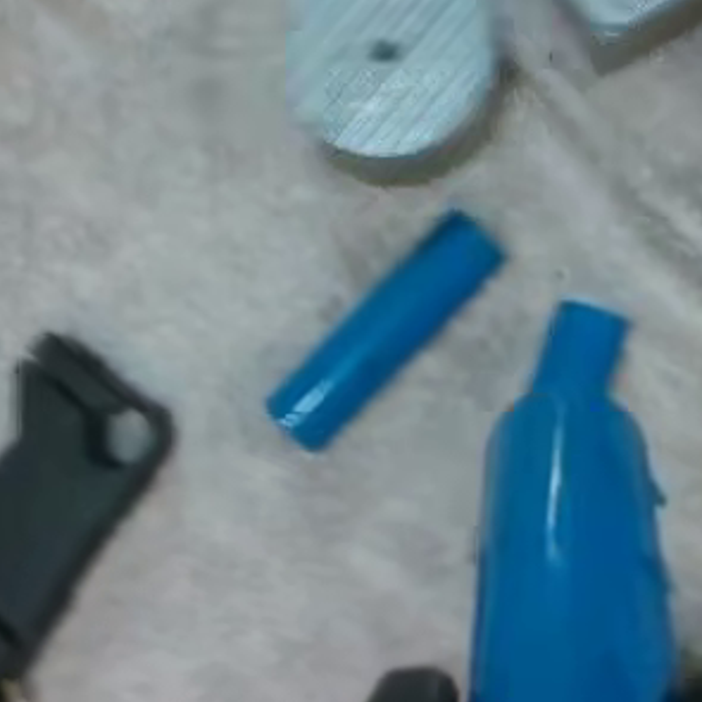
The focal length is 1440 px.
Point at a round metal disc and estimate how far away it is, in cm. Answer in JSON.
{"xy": [393, 39], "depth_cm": 32.8}
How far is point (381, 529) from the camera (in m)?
0.344
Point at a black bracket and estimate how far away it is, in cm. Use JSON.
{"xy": [13, 548], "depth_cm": 33.5}
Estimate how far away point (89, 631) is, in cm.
34.5
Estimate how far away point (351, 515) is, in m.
0.345
